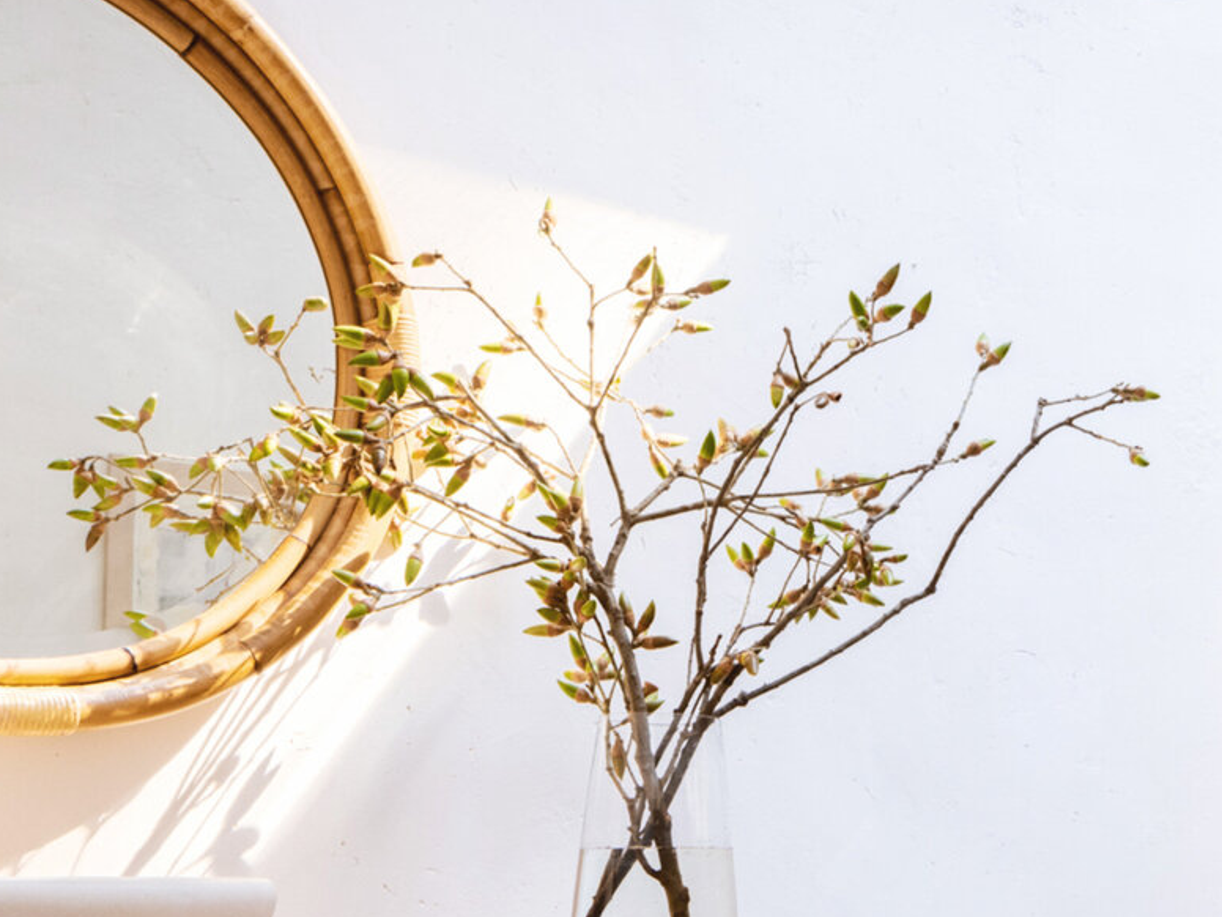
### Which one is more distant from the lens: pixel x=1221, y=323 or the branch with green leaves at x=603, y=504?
pixel x=1221, y=323

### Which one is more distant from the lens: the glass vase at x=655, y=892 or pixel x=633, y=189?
pixel x=633, y=189

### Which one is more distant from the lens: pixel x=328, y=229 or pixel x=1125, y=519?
pixel x=1125, y=519

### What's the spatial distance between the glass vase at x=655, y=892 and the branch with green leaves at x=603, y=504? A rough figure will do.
about 0.4m

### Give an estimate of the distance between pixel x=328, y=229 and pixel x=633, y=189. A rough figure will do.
about 0.4m

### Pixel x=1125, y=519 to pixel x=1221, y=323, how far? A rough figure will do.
about 0.3m

